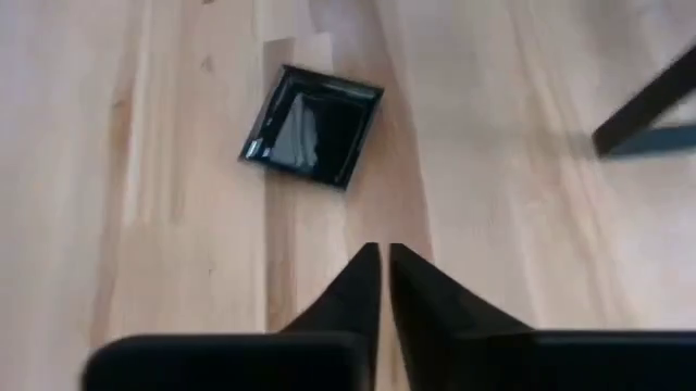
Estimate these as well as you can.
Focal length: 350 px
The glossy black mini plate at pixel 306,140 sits 0.204 metres from the camera.
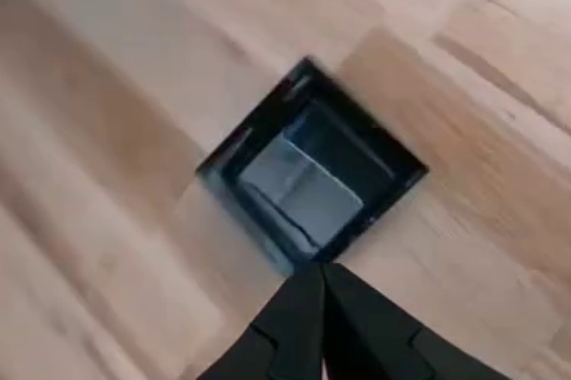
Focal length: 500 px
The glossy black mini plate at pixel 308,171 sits 0.193 metres from the camera.
